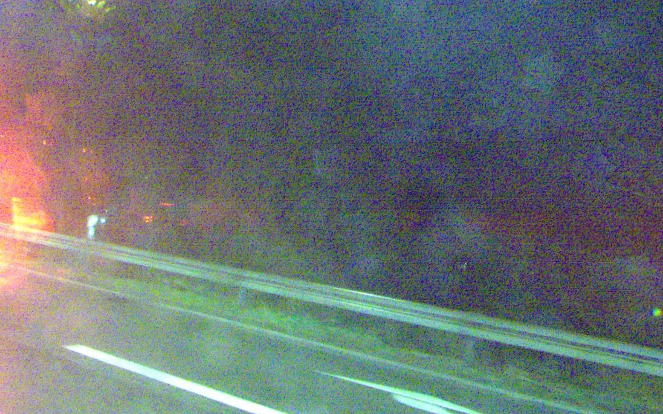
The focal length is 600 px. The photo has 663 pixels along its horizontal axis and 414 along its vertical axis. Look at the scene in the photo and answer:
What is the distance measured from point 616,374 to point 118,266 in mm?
10485

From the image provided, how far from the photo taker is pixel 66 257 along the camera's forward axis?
13.6 meters

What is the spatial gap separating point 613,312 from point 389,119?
23.5 feet

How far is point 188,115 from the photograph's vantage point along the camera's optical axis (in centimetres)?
1608

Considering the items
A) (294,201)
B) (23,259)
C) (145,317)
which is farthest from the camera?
(294,201)

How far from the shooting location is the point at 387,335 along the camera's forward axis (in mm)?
10404

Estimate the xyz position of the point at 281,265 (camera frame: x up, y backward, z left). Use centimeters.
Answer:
(-131, -1395, 120)

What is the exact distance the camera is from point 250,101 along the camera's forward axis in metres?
15.4

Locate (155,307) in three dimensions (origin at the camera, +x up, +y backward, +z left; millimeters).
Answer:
(-1668, -10073, 3032)

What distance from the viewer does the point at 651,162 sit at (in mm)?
13387

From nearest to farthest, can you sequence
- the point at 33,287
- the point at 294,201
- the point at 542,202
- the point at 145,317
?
the point at 145,317
the point at 33,287
the point at 542,202
the point at 294,201

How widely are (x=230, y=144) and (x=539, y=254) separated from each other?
27.4 feet

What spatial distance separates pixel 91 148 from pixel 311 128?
7176mm

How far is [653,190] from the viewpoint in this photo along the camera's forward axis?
12.8 meters

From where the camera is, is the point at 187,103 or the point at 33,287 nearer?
the point at 33,287

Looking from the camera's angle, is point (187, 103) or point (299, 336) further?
point (187, 103)

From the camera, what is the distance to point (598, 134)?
13.9m

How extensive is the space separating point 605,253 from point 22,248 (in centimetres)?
1354

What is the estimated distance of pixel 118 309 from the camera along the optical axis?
903cm

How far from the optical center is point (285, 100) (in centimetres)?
1770

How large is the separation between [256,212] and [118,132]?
524 centimetres

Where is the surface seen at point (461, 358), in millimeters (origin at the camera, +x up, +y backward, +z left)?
(-2291, -9389, -2028)

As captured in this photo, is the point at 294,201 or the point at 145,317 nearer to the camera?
the point at 145,317
